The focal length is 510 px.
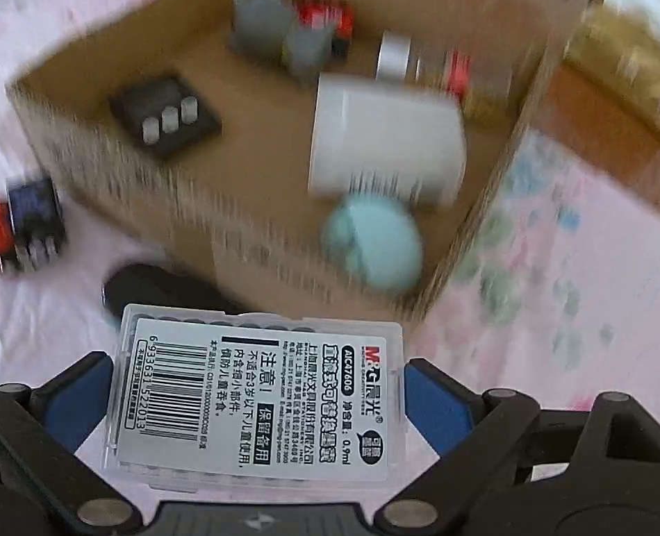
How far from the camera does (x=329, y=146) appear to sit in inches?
10.21

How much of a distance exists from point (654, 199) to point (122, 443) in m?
0.412

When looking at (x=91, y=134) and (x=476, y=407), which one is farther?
(x=91, y=134)

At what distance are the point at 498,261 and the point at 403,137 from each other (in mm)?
99

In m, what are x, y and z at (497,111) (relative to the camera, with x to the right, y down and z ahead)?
(0.116, -0.103, 0.326)

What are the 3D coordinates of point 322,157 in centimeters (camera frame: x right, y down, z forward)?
(-0.4, -5.7, 26.3)

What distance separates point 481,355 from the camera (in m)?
0.271

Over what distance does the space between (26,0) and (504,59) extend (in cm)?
44.9

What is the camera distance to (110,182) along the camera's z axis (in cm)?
24.1

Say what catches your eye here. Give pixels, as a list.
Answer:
- flat clear case (253, 377)

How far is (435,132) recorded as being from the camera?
0.269 meters

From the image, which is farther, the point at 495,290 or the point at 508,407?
the point at 495,290

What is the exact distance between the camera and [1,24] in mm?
379

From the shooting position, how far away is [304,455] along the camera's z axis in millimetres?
125

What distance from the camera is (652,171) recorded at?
1.239ft

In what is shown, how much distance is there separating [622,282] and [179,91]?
12.61 inches

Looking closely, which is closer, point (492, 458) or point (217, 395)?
point (492, 458)

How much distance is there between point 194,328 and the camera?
0.448 feet
